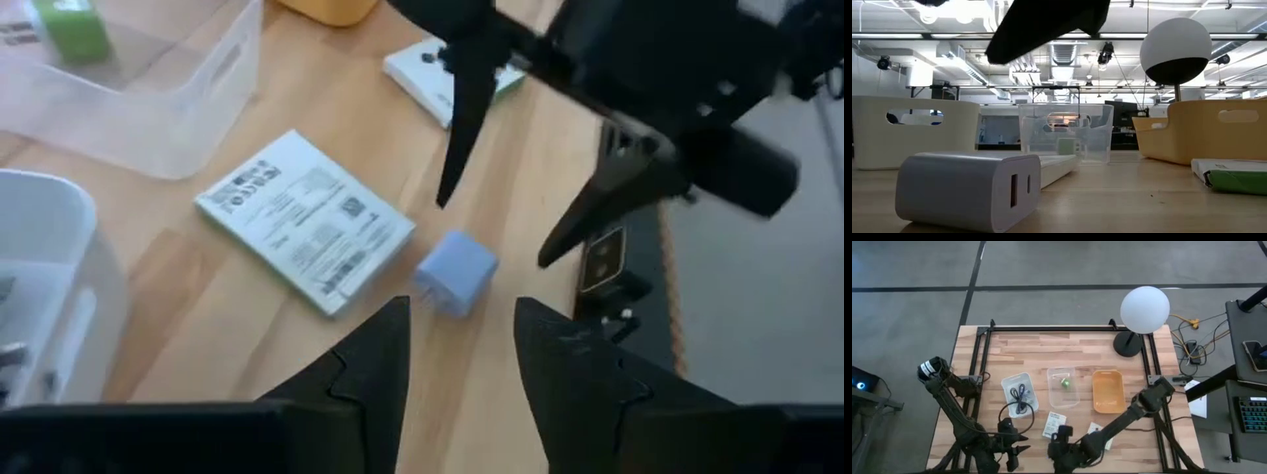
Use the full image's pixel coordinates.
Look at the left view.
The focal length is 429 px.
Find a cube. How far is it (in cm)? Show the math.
Position in the image: (458, 271)
Endpoints: (433, 303), (476, 241)
Apparent size = sqrt((476 - 433)^2 + (303 - 241)^2) = 75 px
Actual size: about 5.0 cm
Distance from the camera = focal length * actual size / apparent size = 429 * 5.0 / 75 = 28.6 cm
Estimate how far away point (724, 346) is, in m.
1.499
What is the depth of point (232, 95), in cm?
29.2
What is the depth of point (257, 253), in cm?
25.0
